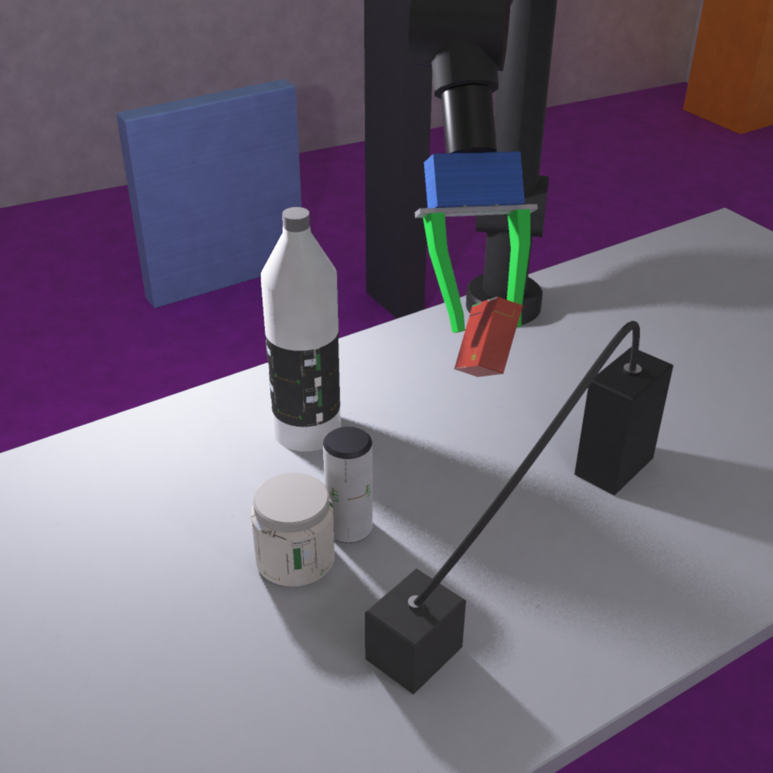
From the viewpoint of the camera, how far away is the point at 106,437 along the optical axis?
127.9 centimetres

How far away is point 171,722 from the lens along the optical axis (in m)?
0.941

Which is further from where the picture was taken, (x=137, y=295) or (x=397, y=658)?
(x=137, y=295)

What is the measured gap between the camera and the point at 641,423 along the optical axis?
3.813ft

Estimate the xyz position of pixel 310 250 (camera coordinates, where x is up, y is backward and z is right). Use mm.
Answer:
(154, -1120, -86)

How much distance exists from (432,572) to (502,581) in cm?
7.7

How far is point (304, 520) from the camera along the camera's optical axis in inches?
40.30

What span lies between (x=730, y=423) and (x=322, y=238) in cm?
202.1

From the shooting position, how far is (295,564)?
105.1 cm

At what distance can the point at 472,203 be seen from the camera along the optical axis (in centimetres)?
101.0

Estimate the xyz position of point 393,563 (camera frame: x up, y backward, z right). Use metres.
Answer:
(-0.197, -1.107, 0.007)

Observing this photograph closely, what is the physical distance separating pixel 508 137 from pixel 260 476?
55.3cm

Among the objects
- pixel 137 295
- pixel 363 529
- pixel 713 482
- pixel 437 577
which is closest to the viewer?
pixel 437 577

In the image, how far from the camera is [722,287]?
1591 mm

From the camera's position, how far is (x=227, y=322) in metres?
2.754

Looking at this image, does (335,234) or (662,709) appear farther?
(335,234)

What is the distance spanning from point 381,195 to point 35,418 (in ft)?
3.418
